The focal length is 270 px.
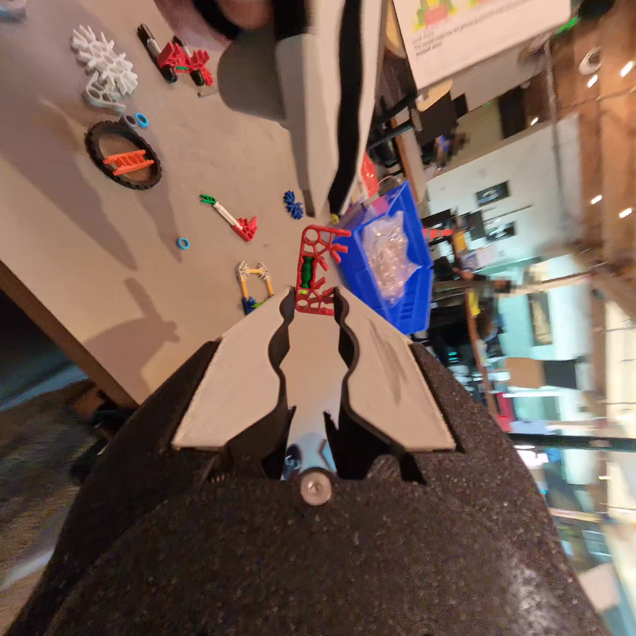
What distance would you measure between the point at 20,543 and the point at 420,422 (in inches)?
36.53

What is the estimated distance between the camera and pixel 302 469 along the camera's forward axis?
0.290 meters

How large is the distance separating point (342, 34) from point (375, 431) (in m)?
0.168

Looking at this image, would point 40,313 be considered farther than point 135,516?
Yes

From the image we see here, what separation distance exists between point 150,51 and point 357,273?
1.083 ft

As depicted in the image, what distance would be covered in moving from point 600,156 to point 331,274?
7401mm

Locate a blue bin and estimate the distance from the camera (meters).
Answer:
(382, 261), 0.495 meters

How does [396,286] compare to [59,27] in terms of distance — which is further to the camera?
[396,286]

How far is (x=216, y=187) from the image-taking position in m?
0.266

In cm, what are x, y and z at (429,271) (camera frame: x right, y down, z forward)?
(26.8, -11.3, 64.1)

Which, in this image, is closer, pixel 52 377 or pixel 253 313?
pixel 253 313

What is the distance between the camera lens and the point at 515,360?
7.354 feet

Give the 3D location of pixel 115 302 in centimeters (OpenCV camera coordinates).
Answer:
(-13.3, -1.0, 17.5)

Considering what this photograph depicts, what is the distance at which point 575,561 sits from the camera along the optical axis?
13.740ft

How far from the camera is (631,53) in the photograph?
3.775 m

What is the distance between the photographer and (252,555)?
0.043 metres

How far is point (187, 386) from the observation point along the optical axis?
7.8cm

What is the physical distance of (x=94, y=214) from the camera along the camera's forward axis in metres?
0.174
